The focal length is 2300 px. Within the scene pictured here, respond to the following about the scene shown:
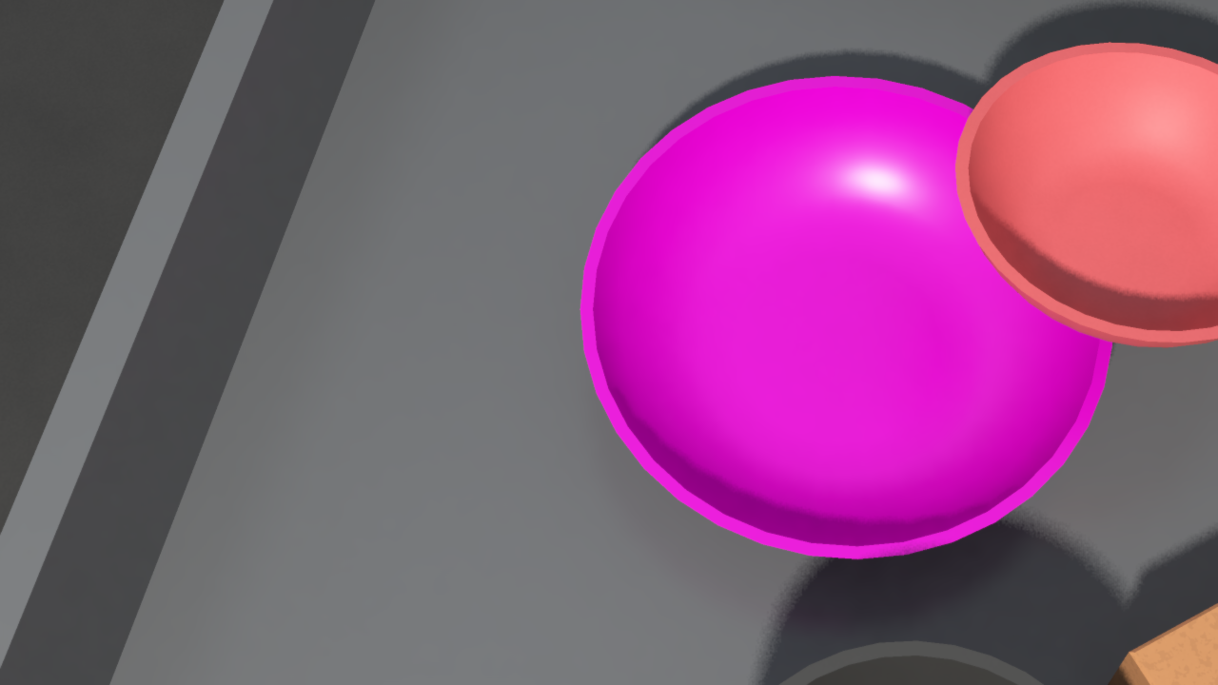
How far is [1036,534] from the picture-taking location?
0.55 metres

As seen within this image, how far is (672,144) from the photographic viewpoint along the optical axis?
559 millimetres

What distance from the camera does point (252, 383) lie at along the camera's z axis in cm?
56.6

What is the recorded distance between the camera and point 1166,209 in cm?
54.4

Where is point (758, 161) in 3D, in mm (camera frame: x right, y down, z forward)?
(37, -45, 572)

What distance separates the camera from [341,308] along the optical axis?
1.884ft

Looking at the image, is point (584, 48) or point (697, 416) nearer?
point (697, 416)

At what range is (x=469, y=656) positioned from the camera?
0.54 meters

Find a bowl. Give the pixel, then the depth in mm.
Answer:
(1102,190), 547 mm

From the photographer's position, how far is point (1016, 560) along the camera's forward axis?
544 millimetres

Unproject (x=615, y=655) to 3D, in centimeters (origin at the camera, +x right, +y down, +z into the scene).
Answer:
(0.1, 7.3, 53.7)

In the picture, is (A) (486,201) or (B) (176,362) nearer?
(B) (176,362)

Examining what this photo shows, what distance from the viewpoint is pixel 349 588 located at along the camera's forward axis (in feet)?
1.79

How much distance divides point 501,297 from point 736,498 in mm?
83

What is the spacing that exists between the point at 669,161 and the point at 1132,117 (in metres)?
0.11

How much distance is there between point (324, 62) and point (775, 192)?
118mm

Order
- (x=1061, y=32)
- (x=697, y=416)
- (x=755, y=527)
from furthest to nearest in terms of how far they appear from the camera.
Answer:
1. (x=1061, y=32)
2. (x=697, y=416)
3. (x=755, y=527)

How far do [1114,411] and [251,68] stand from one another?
22.2 cm
